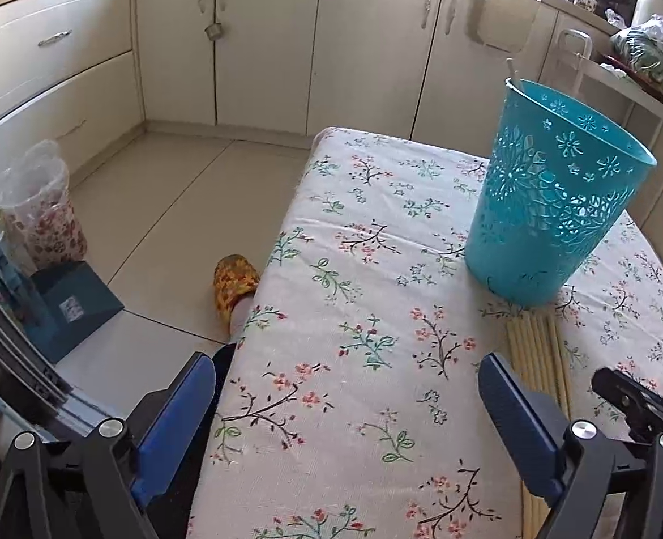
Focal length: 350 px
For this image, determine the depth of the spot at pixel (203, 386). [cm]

9.9

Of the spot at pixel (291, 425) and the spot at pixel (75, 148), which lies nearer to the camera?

spot at pixel (291, 425)

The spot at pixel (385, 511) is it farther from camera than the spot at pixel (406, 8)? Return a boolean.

False

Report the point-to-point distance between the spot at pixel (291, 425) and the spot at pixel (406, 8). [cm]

110.2

